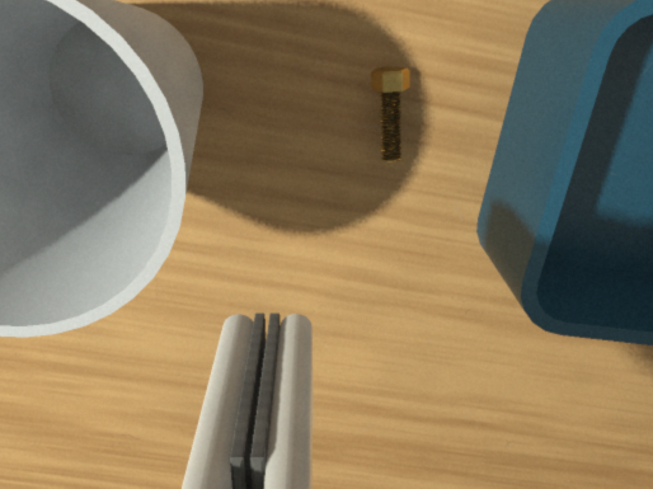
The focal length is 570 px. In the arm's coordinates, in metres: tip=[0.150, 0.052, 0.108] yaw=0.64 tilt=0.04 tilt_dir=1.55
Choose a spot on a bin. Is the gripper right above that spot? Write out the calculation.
Bin: pixel (628, 173)
Going straight down, the gripper lands at: (286, 165)
Gap right in the picture ≈ 0.140 m
Gap up in the picture ≈ -0.003 m
Picture right, in the arm's axes = (cos(yaw), sin(yaw)) = (cos(0.64), sin(0.64)) = (0.802, 0.597)
Picture up, in the arm's axes = (-sin(yaw), cos(yaw)) = (-0.597, 0.802)
Move = gap right · picture right + gap up · picture up = 0.140 · (0.802, 0.597) + (-0.003) · (-0.597, 0.802) = (0.114, 0.081) m
New position = tip + move = (0.150, 0.052) + (0.114, 0.081) = (0.264, 0.133) m
Length of the move = √(0.114² + 0.081²) = 0.140 m
Lined up (within 0.02 m)? 0.140 ≥ 0.02, so no
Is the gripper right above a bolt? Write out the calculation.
Bolt: pixel (390, 108)
Going straight down, the gripper lands at: (286, 165)
Gap right in the picture ≈ 0.040 m
Gap up in the picture ≈ 0.025 m
Picture right, in the arm's axes = (cos(yaw), sin(yaw)) = (cos(0.64), sin(0.64)) = (0.802, 0.597)
Picture up, in the arm's axes = (-sin(yaw), cos(yaw)) = (-0.597, 0.802)
Move = gap right · picture right + gap up · picture up = 0.040 · (0.802, 0.597) + 0.025 · (-0.597, 0.802) = (0.017, 0.044) m
New position = tip + move = (0.150, 0.052) + (0.017, 0.044) = (0.167, 0.096) m
Length of the move = √(0.017² + 0.044²) = 0.047 m
Lined up (within 0.02 m)? 0.047 ≥ 0.02, so no
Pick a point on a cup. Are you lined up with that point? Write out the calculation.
Cup: pixel (42, 149)
Going straight down, the gripper lands at: (286, 165)
Gap right in the picture ≈ -0.084 m
Gap up in the picture ≈ 0.016 m
Picture right, in the arm's axes = (cos(yaw), sin(yaw)) = (cos(0.64), sin(0.64)) = (0.802, 0.597)
Picture up, in the arm's axes = (-sin(yaw), cos(yaw)) = (-0.597, 0.802)
Move = gap right · picture right + gap up · picture up = -0.084 · (0.802, 0.597) + 0.016 · (-0.597, 0.802) = (-0.077, -0.037) m
New position = tip + move = (0.150, 0.052) + (-0.077, -0.037) = (0.073, 0.015) m
Length of the move = √((-0.077)² + (-0.037)²) = 0.085 m
Lined up (within 0.02 m)? 0.085 ≥ 0.02, so no
